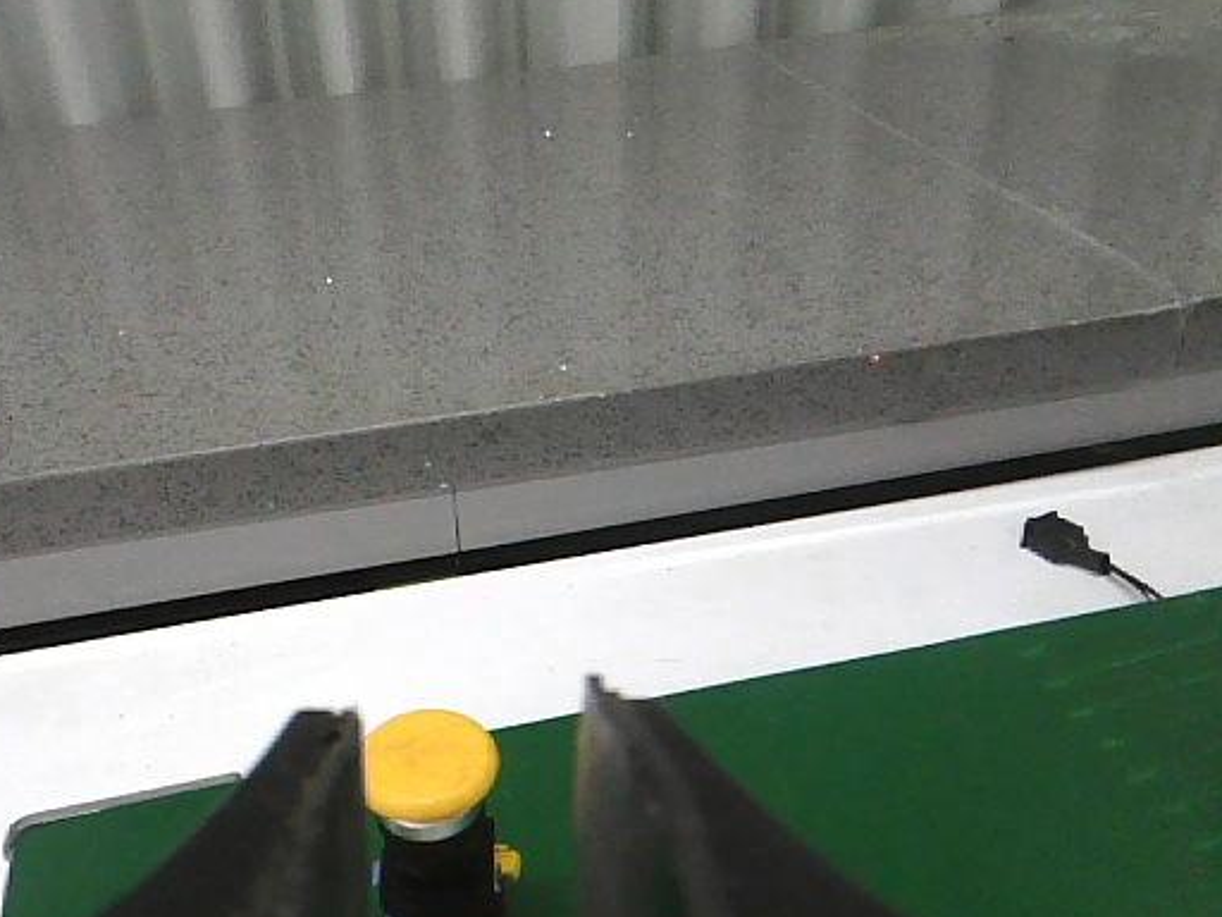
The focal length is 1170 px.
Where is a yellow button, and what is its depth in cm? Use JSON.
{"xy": [428, 762], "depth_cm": 29.2}
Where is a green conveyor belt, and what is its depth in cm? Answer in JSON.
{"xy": [1022, 782], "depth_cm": 37.4}
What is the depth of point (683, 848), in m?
0.09
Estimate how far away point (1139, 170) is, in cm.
74.3
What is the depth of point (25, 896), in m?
0.37
